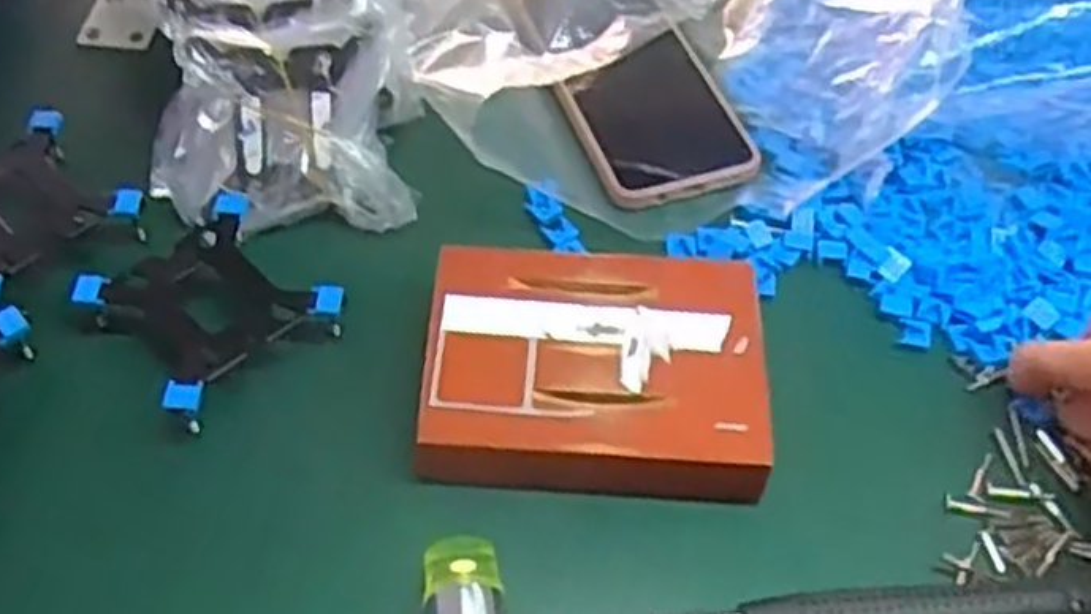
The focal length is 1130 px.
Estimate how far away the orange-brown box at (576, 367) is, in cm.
47.3
